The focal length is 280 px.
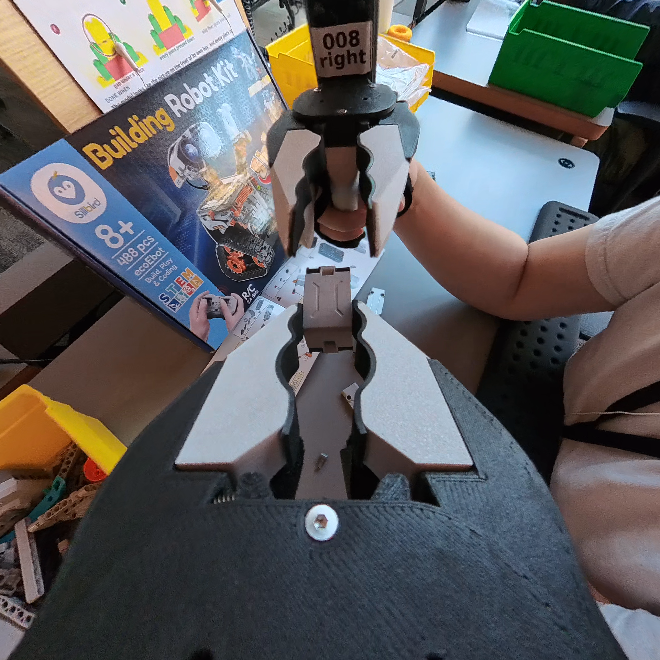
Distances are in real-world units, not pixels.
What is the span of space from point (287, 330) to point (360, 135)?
5.56 inches

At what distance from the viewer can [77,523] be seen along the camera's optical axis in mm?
276

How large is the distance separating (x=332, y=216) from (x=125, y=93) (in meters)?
0.287

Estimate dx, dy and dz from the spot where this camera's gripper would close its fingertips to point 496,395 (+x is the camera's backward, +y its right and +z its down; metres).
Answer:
(-0.199, 0.213, 0.098)

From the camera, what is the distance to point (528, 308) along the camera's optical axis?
35.1cm

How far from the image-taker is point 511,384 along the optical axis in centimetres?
35.8

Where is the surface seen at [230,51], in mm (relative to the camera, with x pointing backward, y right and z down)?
(-312, -113, -314)

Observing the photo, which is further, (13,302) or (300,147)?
(13,302)

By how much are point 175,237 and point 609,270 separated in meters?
0.447

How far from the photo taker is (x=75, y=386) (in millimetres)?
347

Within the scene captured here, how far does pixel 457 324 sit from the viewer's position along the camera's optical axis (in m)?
0.416

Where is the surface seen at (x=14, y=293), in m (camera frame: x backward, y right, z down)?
(-0.399, -0.455, -0.053)

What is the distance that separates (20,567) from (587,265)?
2.003 ft

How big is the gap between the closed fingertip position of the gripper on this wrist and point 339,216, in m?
0.118

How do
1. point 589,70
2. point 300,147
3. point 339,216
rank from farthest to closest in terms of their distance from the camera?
point 589,70 > point 339,216 > point 300,147

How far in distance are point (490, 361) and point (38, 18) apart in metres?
0.591

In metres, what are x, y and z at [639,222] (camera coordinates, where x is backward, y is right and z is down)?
(-0.264, 0.295, -0.103)

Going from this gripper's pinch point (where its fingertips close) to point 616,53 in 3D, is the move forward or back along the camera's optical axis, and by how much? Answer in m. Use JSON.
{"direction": "forward", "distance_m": 0.526}

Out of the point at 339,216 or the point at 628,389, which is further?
the point at 628,389

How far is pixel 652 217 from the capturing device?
255 millimetres

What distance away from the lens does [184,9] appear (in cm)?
34.1

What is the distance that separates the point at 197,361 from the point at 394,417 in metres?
0.354

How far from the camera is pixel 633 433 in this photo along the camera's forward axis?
0.824 feet

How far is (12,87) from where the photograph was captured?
1.808 metres

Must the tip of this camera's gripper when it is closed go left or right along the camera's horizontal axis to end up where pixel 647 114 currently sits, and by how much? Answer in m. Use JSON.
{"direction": "right", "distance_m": 0.845}

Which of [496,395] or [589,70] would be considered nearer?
[496,395]

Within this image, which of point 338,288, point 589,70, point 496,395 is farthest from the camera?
point 589,70
